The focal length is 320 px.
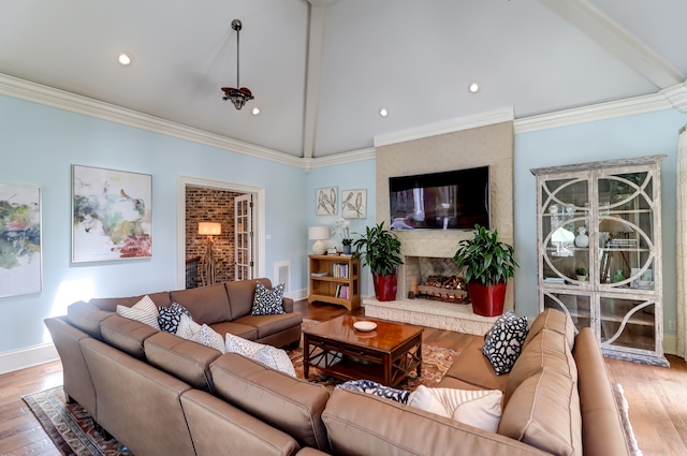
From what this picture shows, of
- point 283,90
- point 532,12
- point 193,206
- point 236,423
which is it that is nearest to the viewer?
point 236,423

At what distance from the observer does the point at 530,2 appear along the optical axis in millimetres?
3295

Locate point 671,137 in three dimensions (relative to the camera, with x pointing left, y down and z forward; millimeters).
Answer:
(-3628, -998, 3574)

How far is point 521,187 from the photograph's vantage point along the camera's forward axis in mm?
4418

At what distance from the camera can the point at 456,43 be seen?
3.88m

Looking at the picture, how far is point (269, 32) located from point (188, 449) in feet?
13.6

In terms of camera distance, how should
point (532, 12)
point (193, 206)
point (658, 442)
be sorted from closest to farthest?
point (658, 442) < point (532, 12) < point (193, 206)

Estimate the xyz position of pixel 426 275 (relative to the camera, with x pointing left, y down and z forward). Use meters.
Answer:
(-1.43, 0.81, 5.55)

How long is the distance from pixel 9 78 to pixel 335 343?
13.5 feet

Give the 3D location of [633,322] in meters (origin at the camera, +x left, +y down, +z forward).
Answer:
(-3.04, 0.99, 3.39)

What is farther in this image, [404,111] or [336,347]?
[404,111]

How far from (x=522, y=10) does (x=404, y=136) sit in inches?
88.2

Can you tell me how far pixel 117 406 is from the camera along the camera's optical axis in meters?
1.88

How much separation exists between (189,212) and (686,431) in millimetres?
7880

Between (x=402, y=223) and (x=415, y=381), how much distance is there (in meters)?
2.75

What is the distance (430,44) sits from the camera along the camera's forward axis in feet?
13.0

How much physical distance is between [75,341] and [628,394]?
4.28m

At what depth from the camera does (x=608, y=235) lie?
11.5 feet

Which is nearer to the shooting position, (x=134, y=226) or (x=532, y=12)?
(x=532, y=12)

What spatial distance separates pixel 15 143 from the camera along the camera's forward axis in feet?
10.8

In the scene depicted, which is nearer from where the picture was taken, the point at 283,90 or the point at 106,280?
the point at 106,280

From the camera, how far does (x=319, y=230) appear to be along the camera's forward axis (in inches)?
237

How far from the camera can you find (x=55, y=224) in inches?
140
